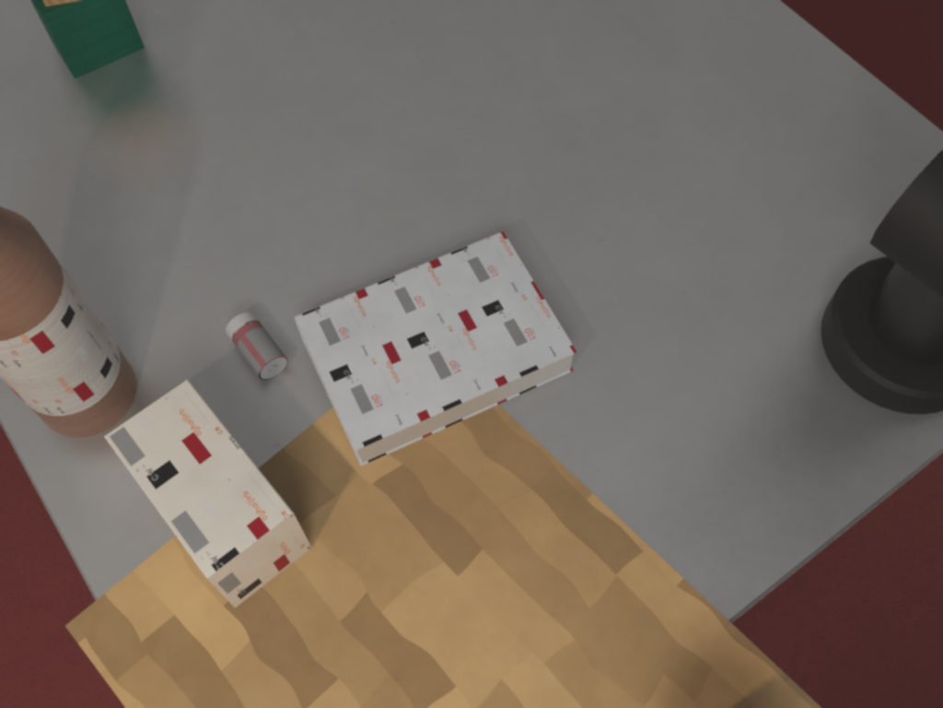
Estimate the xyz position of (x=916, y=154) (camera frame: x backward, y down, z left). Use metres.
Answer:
(-0.854, -0.176, -0.393)

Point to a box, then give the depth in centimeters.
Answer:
(209, 493), 62.9 centimeters

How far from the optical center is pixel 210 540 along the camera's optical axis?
0.614m

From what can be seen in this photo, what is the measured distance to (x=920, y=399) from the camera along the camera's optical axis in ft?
2.333

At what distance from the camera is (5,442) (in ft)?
4.878

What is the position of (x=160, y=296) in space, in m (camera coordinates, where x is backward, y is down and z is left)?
(-0.793, -0.047, 0.255)

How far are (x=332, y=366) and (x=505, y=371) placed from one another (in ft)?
0.423

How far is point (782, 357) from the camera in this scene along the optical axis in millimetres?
761

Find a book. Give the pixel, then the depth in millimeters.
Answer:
[434, 346], 732 millimeters

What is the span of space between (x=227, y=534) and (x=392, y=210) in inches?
13.08

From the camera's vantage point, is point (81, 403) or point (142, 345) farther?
point (142, 345)

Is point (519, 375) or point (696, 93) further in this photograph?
point (696, 93)

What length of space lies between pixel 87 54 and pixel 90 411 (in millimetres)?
376

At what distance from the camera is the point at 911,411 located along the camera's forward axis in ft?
2.392

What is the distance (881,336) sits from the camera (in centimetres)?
72.2

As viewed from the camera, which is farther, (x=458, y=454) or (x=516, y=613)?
(x=458, y=454)

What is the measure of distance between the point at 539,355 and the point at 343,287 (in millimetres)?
179

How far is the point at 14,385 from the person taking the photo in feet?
2.172

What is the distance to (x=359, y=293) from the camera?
0.755 m
